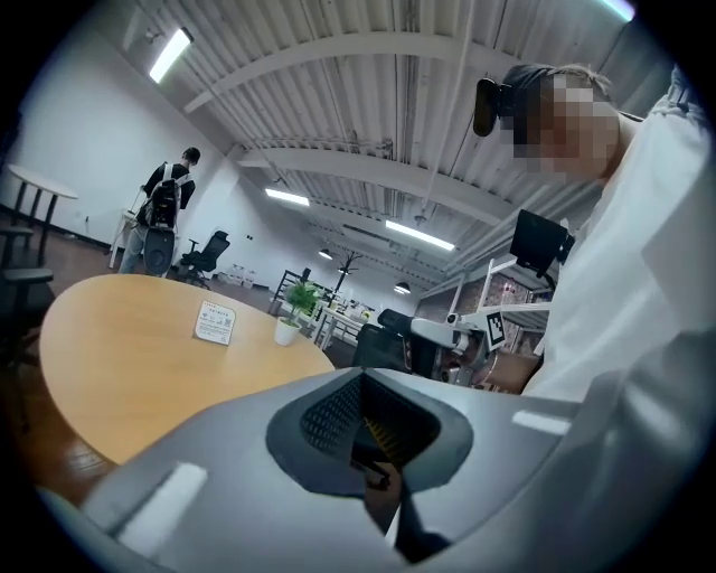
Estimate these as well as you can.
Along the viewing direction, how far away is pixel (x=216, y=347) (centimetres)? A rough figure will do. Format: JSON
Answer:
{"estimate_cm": 43}
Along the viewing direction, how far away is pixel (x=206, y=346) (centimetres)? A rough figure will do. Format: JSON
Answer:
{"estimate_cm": 40}
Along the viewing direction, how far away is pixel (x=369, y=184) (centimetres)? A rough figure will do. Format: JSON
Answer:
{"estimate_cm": 297}
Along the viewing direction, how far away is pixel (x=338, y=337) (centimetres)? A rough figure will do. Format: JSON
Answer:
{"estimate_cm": 376}
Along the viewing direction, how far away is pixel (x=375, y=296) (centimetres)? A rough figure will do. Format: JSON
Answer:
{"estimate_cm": 507}
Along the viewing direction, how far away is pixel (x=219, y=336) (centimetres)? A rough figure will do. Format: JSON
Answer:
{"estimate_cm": 45}
